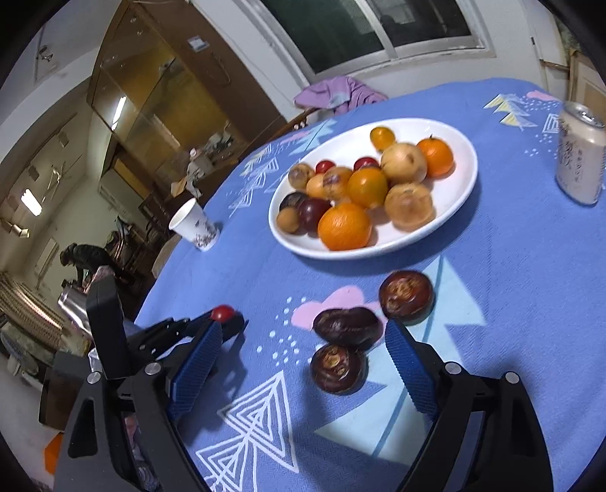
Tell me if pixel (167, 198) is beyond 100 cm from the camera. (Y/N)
Y

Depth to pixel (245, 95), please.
Roughly 109.4 cm

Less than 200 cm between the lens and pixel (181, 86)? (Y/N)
Y

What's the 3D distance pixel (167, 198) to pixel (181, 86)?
Roughly 100.5 cm

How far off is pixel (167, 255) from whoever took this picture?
Roughly 165.0 cm

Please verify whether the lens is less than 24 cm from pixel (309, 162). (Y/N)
N

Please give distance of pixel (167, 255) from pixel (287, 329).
Roughly 180.2 cm

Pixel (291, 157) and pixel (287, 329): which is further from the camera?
Pixel (291, 157)

